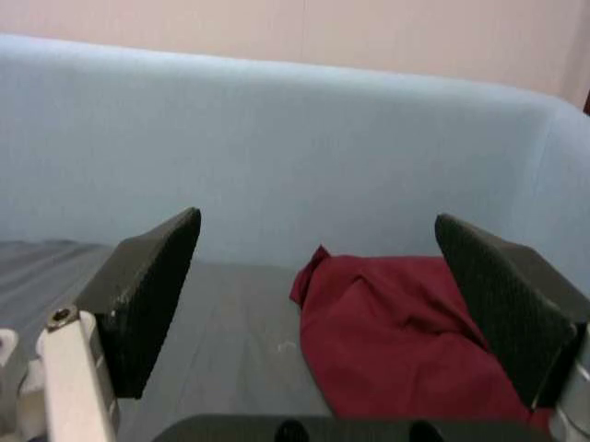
Distance of the surface at x=132, y=384 from the lens? Answer in inches.
3.2
When you look at this picture and think about how far things are from the camera, which would you say is nearer, the surface at x=77, y=279 or the surface at x=409, y=290?
surface at x=409, y=290
Is the surface at x=293, y=301 farther from the camera than the surface at x=289, y=366?
Yes.
